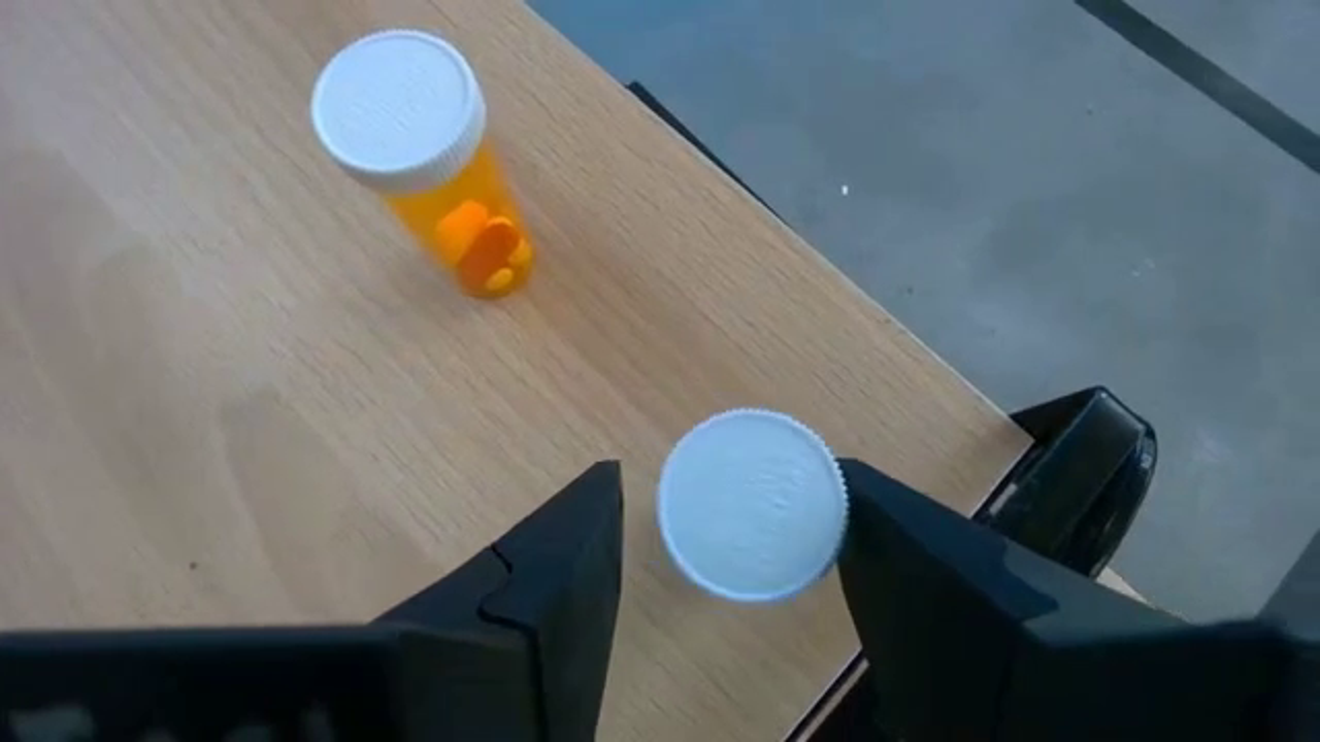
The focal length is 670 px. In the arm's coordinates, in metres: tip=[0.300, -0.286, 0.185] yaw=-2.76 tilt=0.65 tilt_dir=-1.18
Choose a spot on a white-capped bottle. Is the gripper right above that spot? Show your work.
White-capped bottle: at (751, 506)
Where the gripper would land: (737, 486)
Error right in the image: about 0.000 m
Error up in the image: about -0.005 m
Image right, in the arm's axes = (cos(yaw), sin(yaw)) = (cos(-2.76), sin(-2.76)) = (-0.928, -0.372)
Image up, in the arm's axes = (-sin(yaw), cos(yaw)) = (0.372, -0.928)
Move = error right * image right + error up * image up = 0.000 * (-0.928, -0.372) + (-0.005) * (0.372, -0.928) = (-0.002, 0.005) m
New position = tip + move = (0.300, -0.286) + (-0.002, 0.005) = (0.298, -0.281) m
Length of the move = sqrt((-0.002)^2 + 0.005^2) = 0.005 m
Lined up (within 0.02 m)? 0.005 < 0.02, so yes
